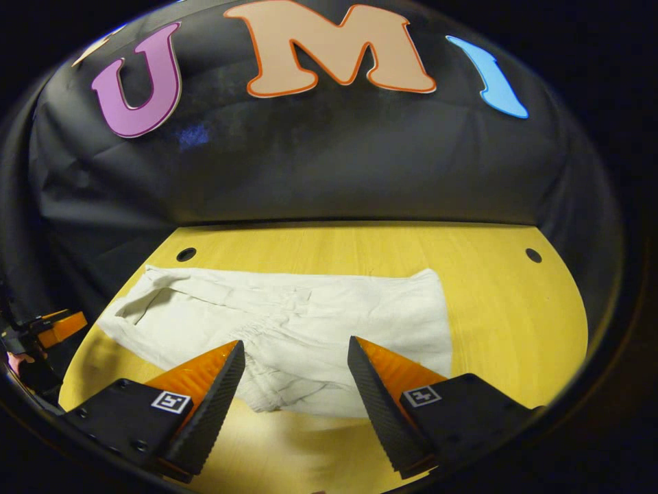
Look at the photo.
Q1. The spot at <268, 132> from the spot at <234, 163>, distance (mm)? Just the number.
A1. 110

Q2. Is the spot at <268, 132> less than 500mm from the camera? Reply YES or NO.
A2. YES.

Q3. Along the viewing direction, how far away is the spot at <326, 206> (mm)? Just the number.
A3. 479

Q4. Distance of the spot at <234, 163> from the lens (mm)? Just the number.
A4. 397

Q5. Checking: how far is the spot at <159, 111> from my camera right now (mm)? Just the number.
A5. 265

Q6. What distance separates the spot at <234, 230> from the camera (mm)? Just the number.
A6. 586

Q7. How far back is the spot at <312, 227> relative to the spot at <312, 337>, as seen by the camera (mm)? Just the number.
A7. 259

